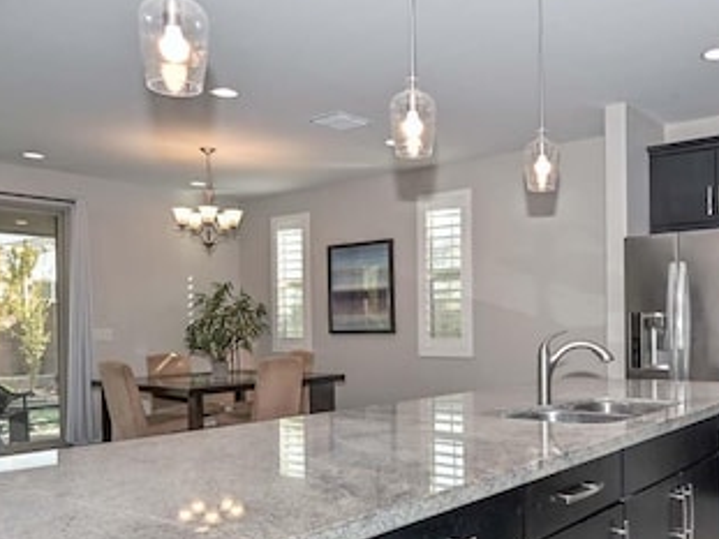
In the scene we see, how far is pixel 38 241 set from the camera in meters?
7.56

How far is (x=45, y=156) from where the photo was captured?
22.8 feet

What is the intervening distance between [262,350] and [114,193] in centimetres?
227

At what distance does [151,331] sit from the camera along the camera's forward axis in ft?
26.6

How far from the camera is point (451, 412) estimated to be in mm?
2397

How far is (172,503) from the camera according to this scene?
4.33 ft

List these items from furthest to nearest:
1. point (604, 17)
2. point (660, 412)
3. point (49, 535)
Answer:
point (604, 17)
point (660, 412)
point (49, 535)

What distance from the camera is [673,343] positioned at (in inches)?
171

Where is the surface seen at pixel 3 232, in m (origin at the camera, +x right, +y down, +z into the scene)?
(-3.13, -0.30, 7.36)

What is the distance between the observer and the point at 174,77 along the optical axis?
1.98m

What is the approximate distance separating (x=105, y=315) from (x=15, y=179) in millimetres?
1458

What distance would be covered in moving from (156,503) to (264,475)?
0.25 m

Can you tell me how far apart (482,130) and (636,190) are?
1.37m

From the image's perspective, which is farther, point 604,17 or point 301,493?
point 604,17

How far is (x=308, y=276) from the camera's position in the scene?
822 cm

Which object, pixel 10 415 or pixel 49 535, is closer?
pixel 49 535

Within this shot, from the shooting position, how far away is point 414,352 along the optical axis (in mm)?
7083

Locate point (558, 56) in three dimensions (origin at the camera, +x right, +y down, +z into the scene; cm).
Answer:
(113, -119, 405)

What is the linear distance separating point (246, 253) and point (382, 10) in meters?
5.66

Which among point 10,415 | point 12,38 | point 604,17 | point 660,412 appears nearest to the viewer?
point 660,412

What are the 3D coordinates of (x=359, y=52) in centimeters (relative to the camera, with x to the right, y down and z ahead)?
(3, -118, 415)

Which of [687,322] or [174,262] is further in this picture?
[174,262]

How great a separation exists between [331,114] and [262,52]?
1.20m
